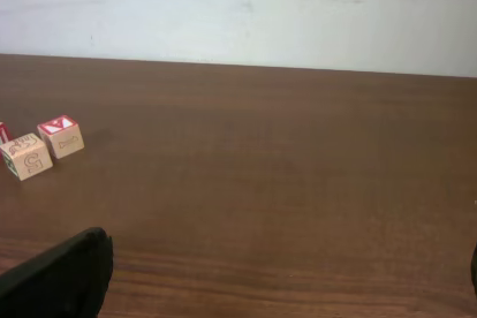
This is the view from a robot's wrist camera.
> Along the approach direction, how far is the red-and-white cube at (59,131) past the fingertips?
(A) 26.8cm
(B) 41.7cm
A
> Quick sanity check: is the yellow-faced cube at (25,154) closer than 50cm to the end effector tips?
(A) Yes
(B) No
A
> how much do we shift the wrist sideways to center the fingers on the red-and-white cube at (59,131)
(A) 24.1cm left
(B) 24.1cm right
A
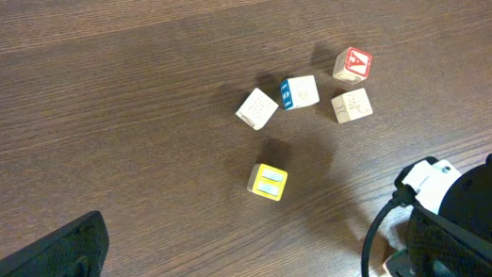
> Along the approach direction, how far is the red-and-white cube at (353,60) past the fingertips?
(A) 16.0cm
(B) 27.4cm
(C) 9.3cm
B
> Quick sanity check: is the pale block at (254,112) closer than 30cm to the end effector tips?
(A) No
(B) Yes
B
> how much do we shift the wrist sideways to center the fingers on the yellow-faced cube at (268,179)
0.9cm right
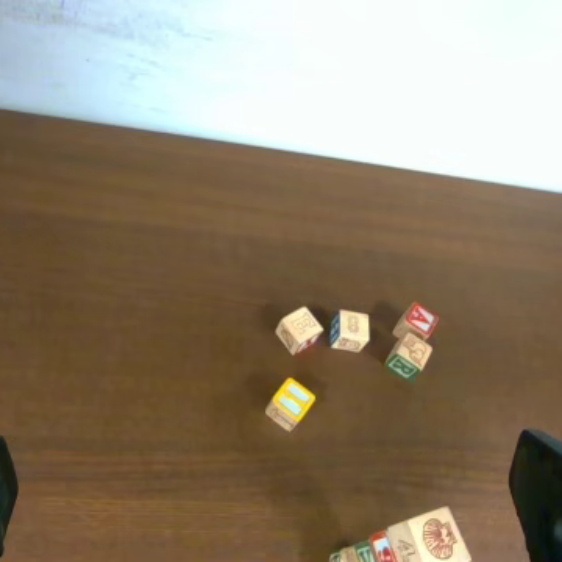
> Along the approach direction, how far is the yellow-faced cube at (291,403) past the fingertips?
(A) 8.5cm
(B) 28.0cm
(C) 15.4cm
B
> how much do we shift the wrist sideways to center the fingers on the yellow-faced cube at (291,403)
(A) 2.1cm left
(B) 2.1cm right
B
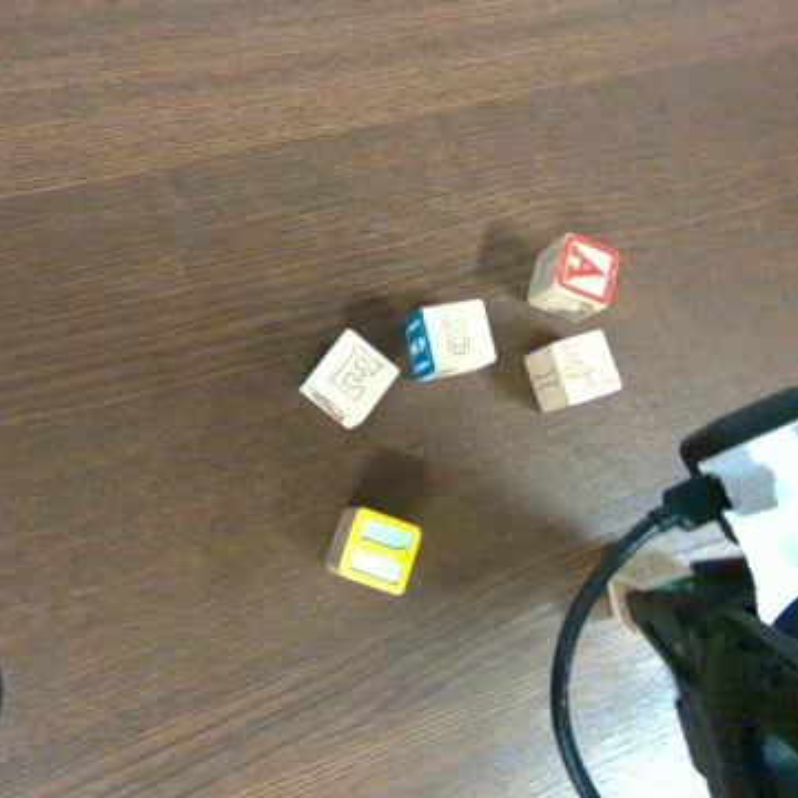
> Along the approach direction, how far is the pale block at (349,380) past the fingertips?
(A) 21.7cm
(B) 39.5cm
A
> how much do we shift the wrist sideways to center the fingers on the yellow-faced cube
0.9cm right
